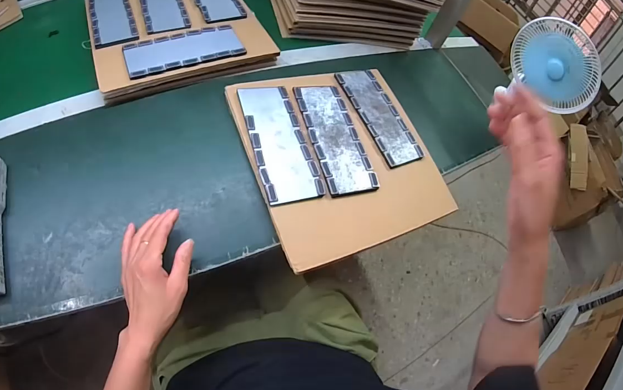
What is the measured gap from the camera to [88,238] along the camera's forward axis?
0.365m

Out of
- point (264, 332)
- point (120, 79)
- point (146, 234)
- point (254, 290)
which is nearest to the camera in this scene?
point (146, 234)

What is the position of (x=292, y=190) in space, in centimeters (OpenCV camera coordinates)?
(-2.6, -0.6, 46.6)

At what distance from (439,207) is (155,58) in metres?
0.513

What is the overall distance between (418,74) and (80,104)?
663 millimetres

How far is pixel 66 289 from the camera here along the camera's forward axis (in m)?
0.328

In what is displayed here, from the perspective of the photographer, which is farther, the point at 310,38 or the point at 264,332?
the point at 310,38

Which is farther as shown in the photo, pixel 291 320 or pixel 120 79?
pixel 291 320

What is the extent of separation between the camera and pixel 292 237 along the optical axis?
0.445 meters

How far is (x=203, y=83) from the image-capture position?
507 millimetres

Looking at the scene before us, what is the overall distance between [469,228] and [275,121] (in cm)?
132.9

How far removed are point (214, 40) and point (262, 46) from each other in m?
0.084

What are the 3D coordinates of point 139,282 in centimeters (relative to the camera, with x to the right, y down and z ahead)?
(-18.0, 9.7, 32.6)

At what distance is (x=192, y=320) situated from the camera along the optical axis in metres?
0.503

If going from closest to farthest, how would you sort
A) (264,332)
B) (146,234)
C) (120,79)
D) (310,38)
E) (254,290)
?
(146,234)
(120,79)
(264,332)
(254,290)
(310,38)

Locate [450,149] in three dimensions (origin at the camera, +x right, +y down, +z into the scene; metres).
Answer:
(0.279, -0.085, 0.641)

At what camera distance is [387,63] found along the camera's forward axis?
67.9 cm

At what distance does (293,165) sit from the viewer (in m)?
0.483

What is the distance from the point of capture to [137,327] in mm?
316

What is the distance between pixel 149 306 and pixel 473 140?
26.53 inches

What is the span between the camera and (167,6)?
1.734 feet

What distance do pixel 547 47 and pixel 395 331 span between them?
1.046m
